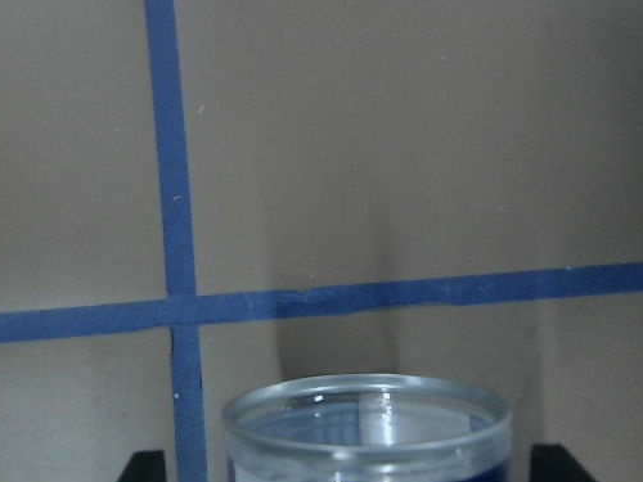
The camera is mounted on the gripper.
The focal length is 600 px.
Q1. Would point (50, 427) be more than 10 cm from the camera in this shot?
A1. yes

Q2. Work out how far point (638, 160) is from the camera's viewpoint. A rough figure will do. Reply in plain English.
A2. The photo places point (638, 160) at a depth of 21 cm.

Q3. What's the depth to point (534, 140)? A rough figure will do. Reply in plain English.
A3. The estimated depth of point (534, 140) from the camera is 21 cm.

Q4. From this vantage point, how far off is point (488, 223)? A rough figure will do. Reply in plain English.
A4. The scene depth at point (488, 223) is 20 cm.

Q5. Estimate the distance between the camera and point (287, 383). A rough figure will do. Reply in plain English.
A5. The photo places point (287, 383) at a depth of 20 cm.

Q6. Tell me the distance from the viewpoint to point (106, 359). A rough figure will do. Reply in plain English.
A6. Point (106, 359) lies at roughly 20 cm from the camera.

